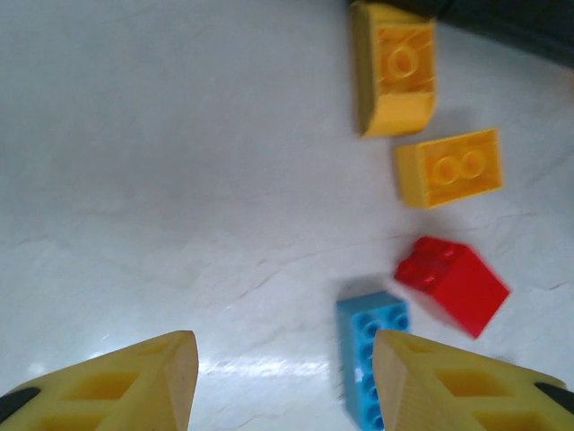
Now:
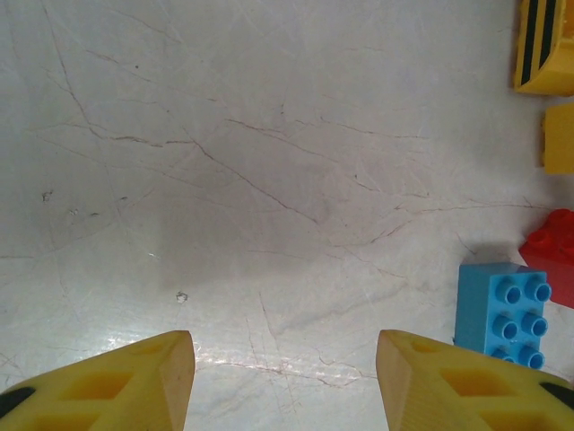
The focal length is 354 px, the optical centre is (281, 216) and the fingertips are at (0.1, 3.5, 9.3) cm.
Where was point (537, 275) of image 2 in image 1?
[398, 306]
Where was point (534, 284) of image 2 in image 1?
[394, 315]
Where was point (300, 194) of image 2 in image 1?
[162, 267]
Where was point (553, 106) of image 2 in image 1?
[401, 145]
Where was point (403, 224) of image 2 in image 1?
[270, 275]
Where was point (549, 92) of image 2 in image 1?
[392, 134]
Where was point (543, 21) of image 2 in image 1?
[367, 78]
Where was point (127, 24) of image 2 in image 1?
out of view
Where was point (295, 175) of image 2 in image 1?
[154, 251]
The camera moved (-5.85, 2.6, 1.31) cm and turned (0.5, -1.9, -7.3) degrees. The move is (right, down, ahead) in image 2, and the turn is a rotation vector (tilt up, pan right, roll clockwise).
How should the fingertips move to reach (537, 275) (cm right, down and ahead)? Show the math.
In image 1: (398, 306)
Lens distortion: small
With the camera's turn undone = (398, 306) rotated by (-0.5, 1.9, 7.3) degrees = (399, 325)
Disparity in x = 399 − 537 = -138 px
Pixels from centre = 399 − 281 = 118 px
Depth = (focal length × move right − pixels from centre × move ahead) ÷ disparity = (354 × (-5.85) − 118 × 1.31) ÷ (-138) = (-2070.9 − 154.58) ÷ (-138) = -2225.48 ÷ (-138) = 16.1 cm
Right of the camera ≈ 11.8 cm
Down from the camera ≈ 2.7 cm
From the fingertips = (right, down, depth) − fingertips = (11.8, 2.7, 16.1) − (0.1, 3.5, 9.3) = (11.7, -0.8, 6.8) cm
Between the fingers? no
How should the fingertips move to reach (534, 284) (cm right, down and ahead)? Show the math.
In image 1: (394, 315)
Lens distortion: small
With the camera's turn undone = (394, 315) rotated by (-0.5, 1.9, 7.3) degrees = (393, 334)
Disparity in x = 393 − 534 = -141 px
Pixels from centre = 393 − 281 = 112 px
Depth = (focal length × move right − pixels from centre × move ahead) ÷ disparity = (354 × (-5.85) − 112 × 1.31) ÷ (-141) = (-2070.9 − 146.72) ÷ (-141) = -2217.62 ÷ (-141) = 15.7 cm
Right of the camera ≈ 11.4 cm
Down from the camera ≈ 3.0 cm
From the fingertips = (right, down, depth) − fingertips = (11.4, 3.0, 15.7) − (0.1, 3.5, 9.3) = (11.3, -0.5, 6.4) cm
Between the fingers? no
